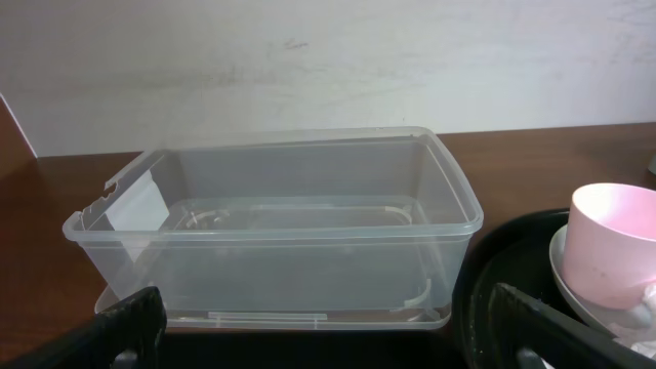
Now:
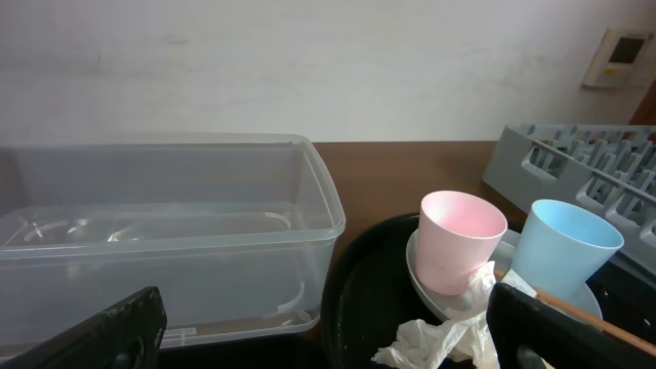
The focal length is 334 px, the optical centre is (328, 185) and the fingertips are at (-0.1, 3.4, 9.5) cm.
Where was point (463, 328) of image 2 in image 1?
[650, 351]
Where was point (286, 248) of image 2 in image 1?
[409, 243]
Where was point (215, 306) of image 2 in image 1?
[344, 296]
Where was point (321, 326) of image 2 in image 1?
[453, 326]
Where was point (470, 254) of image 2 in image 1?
[646, 261]
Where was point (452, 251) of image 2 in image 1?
[619, 256]
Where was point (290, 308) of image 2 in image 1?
[417, 304]
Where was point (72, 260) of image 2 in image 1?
[219, 245]
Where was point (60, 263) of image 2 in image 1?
[210, 247]
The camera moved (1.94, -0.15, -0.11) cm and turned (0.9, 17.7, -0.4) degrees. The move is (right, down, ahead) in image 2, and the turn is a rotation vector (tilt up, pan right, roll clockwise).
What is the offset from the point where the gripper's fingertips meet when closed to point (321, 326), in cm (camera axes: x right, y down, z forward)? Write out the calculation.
Same point in image 1: (453, 326)
Lens distortion: small
With the camera's turn undone = (453, 326) rotated by (-0.9, -17.7, 0.4) degrees = (344, 324)
Disparity in x = 344 - 321 = 23 px
Pixels from centre = 344 - 328 = 16 px
Depth = (focal length * move right - pixels from centre * move ahead) / disparity = (334 * 1.94 - 16 * (-0.11)) / 23 = (647.96 - (-1.76)) / 23 = 649.72 / 23 = 28.2 cm
Right of the camera = (x - centre x) * depth / focal length = (321 - 328) * 28.2 / 334 = -0.6 cm
Down from the camera = (y - centre y) * depth / focal length = (326 - 185) * 28.2 / 334 = 11.9 cm
Offset = (right, down, depth) - fingertips = (-0.6, 11.9, 28.2) - (-0.1, 3.4, 9.5) = (-0.5, 8.5, 18.7) cm
Between the fingers? no
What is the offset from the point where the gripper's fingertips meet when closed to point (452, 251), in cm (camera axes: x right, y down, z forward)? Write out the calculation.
Same point in image 1: (619, 256)
Lens distortion: small, but the point shifts too little to triangulate reliably
Depth ~ 29.5 cm
Right of the camera = (x - centre x) * depth / focal length = (452 - 328) * 29.5 / 334 = 11.0 cm
Down from the camera = (y - centre y) * depth / focal length = (251 - 185) * 29.5 / 334 = 5.8 cm
Offset = (right, down, depth) - fingertips = (11.0, 5.8, 29.5) - (-0.1, 3.4, 9.5) = (11.1, 2.4, 20.0) cm
Between the fingers? no
